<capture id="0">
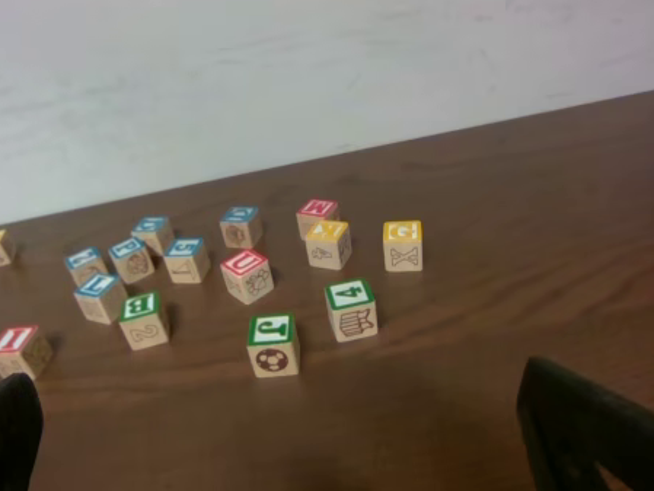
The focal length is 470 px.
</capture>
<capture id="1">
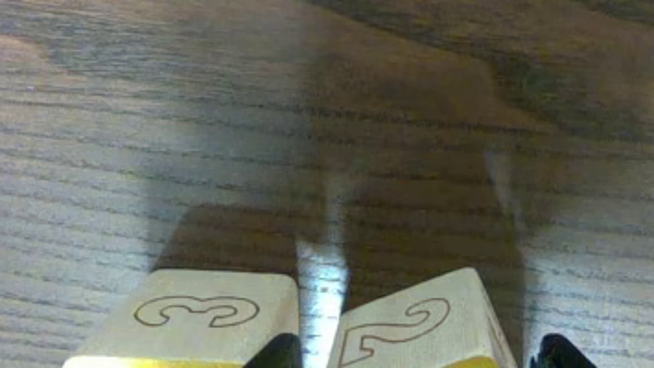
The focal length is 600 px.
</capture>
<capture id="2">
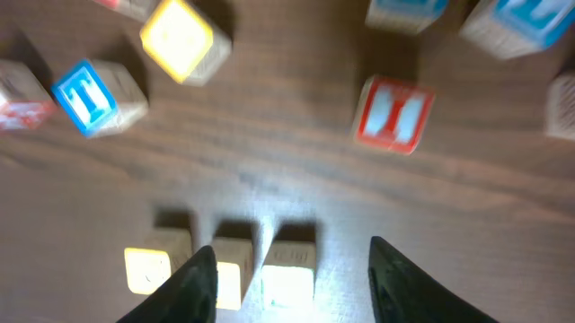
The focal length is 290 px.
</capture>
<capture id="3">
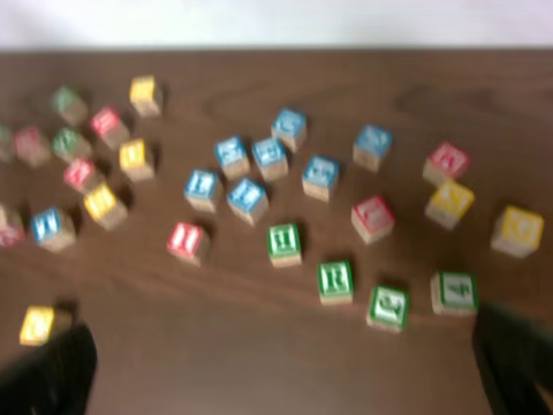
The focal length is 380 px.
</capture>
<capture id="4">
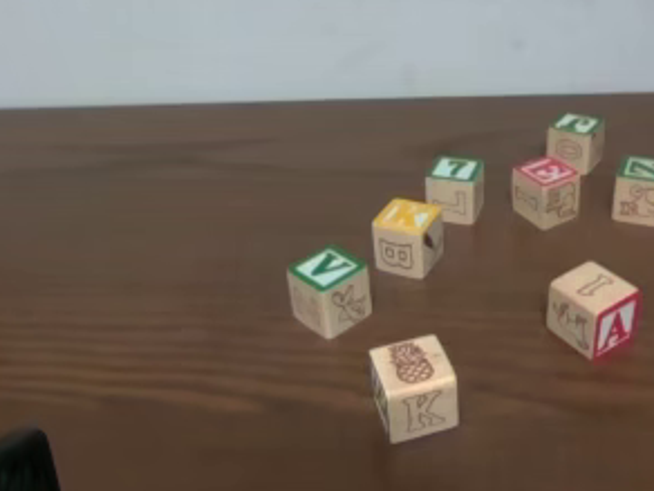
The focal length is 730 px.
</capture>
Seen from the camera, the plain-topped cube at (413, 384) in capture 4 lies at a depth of 29.5 centimetres.
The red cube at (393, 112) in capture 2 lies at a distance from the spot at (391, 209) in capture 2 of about 6.8 centimetres.
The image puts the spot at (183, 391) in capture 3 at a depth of 34.6 centimetres.
